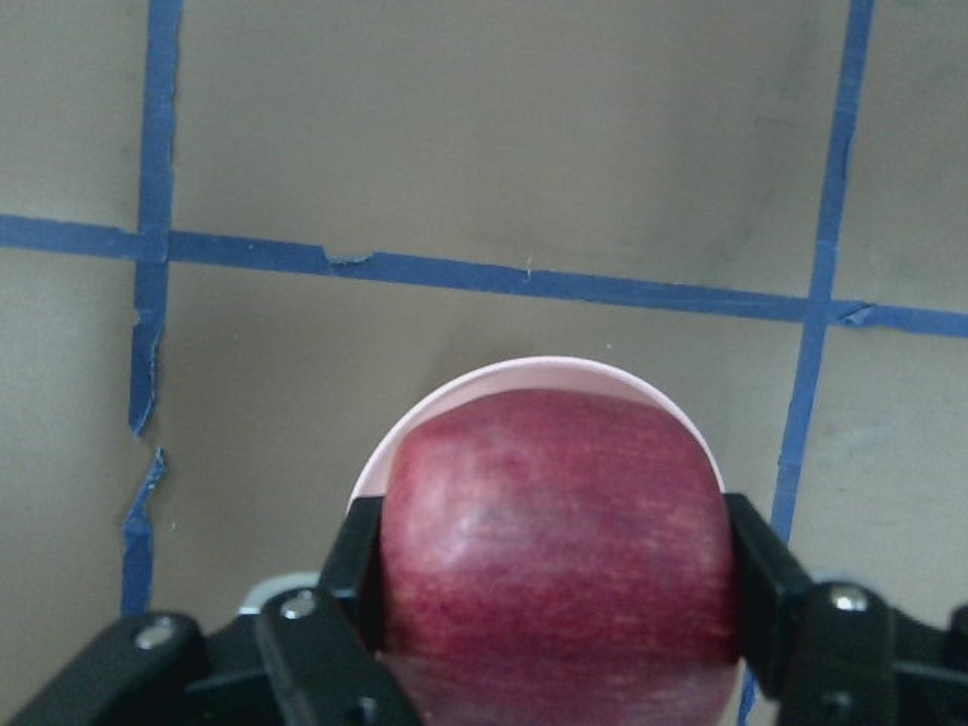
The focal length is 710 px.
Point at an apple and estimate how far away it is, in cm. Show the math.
Location: (555, 545)
Edges: (381, 557), (732, 557)
Size in pixels = 732 - 381 = 351 px
Actual size: about 6.4 cm
Distance from the camera = focal length * actual size / size in pixels = 710 * 6.4 / 351 = 12.9 cm
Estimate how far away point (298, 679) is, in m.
0.084
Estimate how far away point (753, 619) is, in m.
0.121
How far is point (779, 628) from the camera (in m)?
0.111
